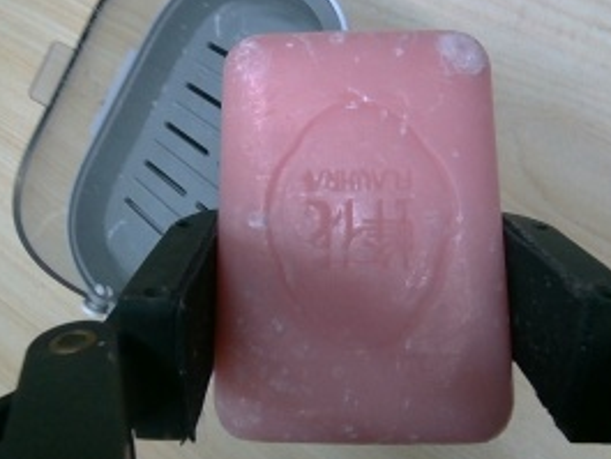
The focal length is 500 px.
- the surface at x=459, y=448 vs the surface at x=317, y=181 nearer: the surface at x=317, y=181
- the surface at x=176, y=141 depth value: 18.3 centimetres
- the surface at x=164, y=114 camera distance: 18.6 centimetres
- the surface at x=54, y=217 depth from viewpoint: 18.9 centimetres
